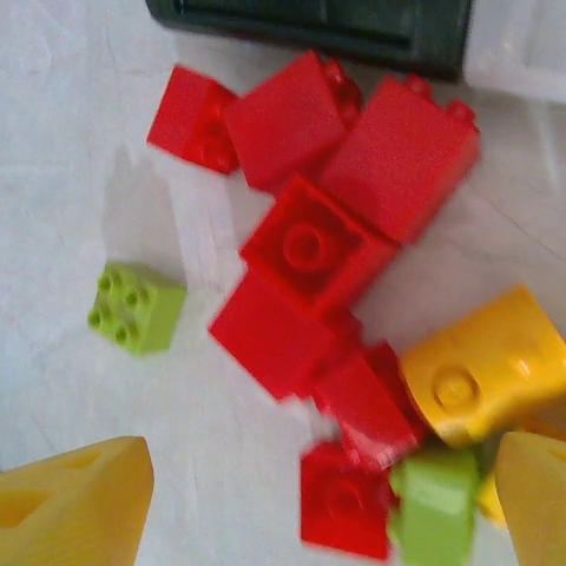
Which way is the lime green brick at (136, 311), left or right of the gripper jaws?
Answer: Left, I think.
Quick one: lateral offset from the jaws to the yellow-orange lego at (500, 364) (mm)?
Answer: Roughly 50 millimeters right for the yellow-orange lego at (500, 364).
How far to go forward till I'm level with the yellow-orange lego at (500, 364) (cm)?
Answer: 3.7 centimeters from the fingertips.
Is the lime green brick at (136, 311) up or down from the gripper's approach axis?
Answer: To aim directly at the lime green brick at (136, 311), the end effector must shift, in its own frame, down.
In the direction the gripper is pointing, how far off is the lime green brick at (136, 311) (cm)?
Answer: Roughly 9.9 centimeters.
